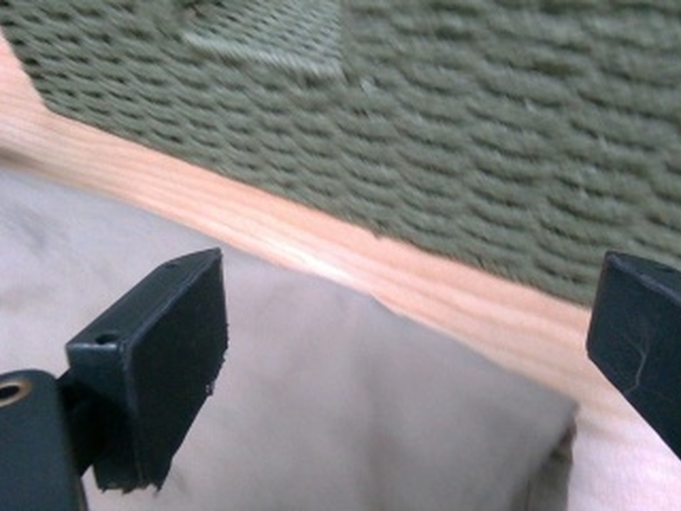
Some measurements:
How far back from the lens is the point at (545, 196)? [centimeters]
About 15.1 cm.
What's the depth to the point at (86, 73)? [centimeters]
Close to 25.1 cm.
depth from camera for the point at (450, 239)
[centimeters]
Approximately 18.7 cm.
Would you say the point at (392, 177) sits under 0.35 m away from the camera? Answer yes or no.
Yes
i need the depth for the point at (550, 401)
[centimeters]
15.0 cm from the camera.
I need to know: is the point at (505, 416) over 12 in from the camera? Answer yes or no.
No
